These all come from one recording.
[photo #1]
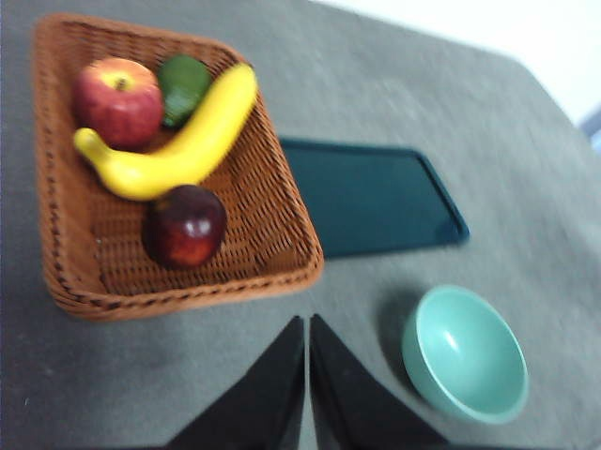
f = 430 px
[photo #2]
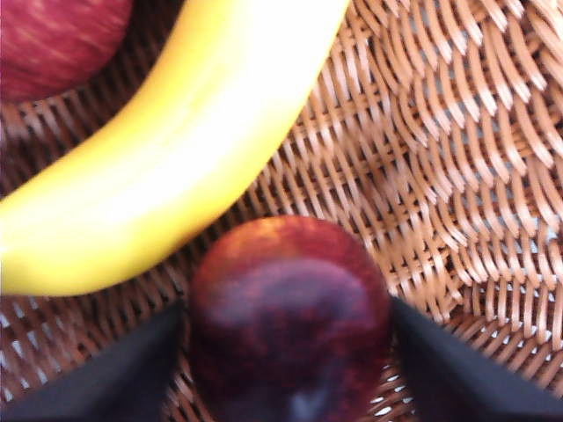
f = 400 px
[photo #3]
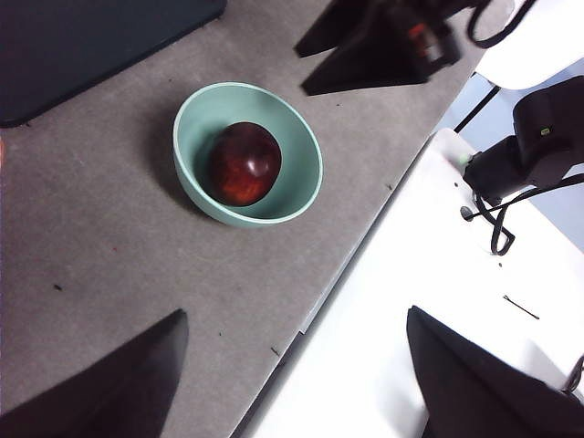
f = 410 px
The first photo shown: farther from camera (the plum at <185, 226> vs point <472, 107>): point <472, 107>
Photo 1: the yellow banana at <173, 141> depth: 37.2 cm
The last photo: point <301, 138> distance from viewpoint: 35.3 cm
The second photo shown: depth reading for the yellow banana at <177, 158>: 10.0 cm
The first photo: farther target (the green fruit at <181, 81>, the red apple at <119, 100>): the green fruit
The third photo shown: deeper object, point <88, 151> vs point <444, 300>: point <444, 300>
